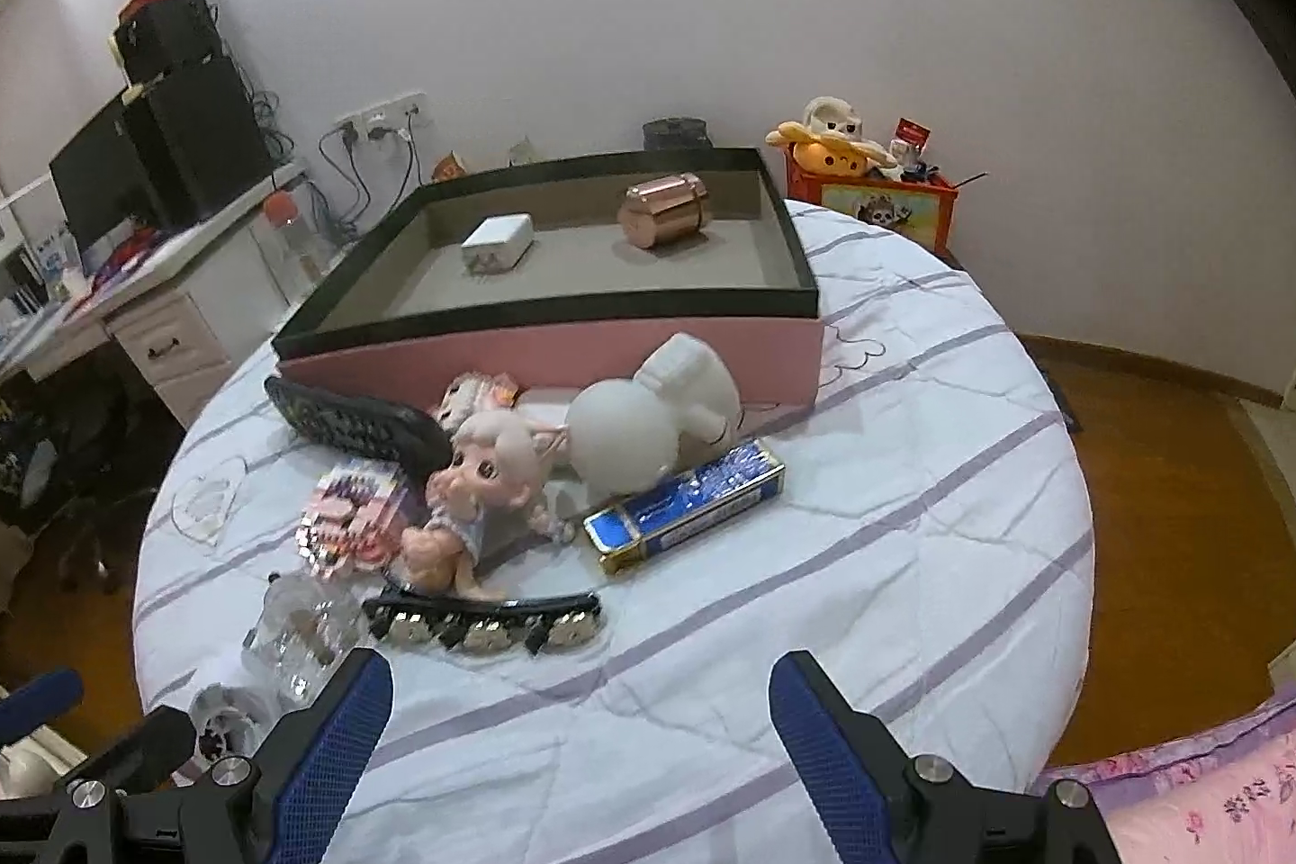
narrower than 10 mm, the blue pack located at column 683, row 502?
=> no
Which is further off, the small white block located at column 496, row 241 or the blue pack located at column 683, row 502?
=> the small white block
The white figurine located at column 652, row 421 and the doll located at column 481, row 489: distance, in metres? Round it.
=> 0.07 m
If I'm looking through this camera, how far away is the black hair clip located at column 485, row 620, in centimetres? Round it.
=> 19 cm
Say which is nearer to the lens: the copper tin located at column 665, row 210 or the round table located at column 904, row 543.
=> the round table
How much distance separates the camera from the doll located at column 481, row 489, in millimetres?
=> 200 mm
